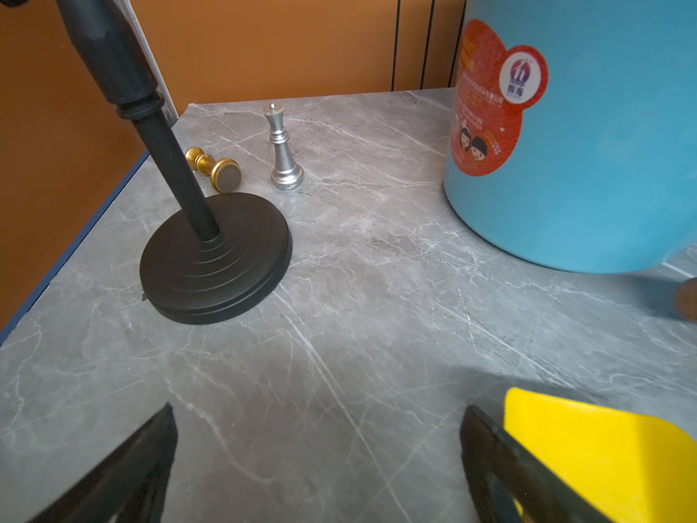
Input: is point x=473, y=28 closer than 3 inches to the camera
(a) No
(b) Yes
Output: a
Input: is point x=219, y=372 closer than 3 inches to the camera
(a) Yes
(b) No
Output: b
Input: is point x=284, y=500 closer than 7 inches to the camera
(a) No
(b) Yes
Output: b
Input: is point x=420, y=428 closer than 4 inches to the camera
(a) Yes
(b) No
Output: b
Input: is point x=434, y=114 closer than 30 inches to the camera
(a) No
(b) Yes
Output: b
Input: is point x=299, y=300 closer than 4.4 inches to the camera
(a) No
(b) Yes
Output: a
